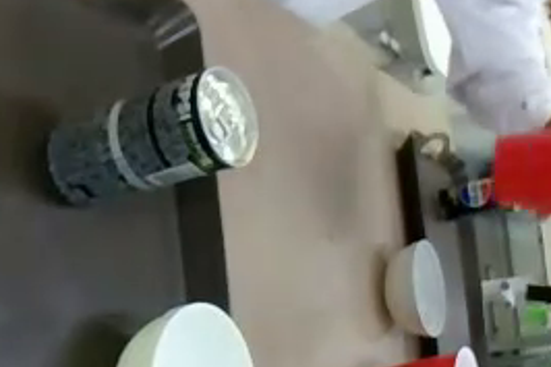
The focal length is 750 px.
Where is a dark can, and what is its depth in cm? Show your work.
Location: (181, 131)
Endpoints: (140, 97), (163, 185)
Apparent size = sqrt((163 - 140)^2 + (185 - 97)^2) = 91 px
True size ≈ 4.7 cm
Depth = focal length * true size / apparent size = 750 * 4.7 / 91 = 38.7 cm
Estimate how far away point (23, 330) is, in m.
0.392
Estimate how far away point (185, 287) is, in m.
0.523
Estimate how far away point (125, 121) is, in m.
0.376
